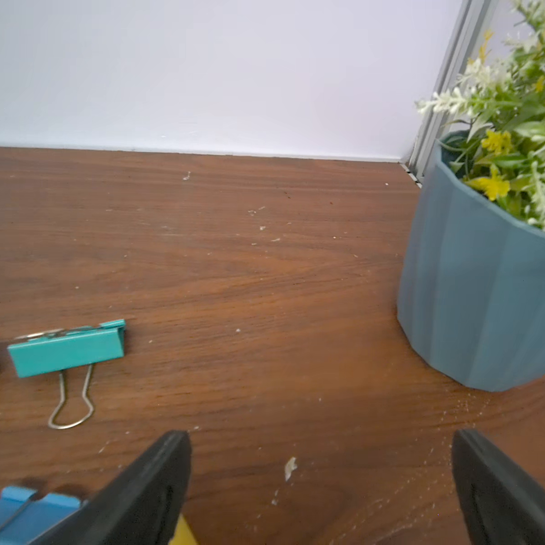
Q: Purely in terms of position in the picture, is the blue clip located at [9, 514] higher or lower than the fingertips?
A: lower
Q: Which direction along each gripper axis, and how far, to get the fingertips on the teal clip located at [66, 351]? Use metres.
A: 0.146 m left; 0.033 m down; 0.081 m forward
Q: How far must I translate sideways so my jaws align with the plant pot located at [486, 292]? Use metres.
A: 0.092 m right
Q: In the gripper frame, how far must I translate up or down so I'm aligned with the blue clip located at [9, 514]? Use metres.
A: 0.053 m down
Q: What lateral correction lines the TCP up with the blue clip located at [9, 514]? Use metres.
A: 0.125 m left
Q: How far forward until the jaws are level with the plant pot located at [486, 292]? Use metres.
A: 0.077 m
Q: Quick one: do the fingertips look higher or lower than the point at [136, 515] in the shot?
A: higher
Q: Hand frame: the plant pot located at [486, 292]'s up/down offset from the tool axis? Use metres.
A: 0.009 m up
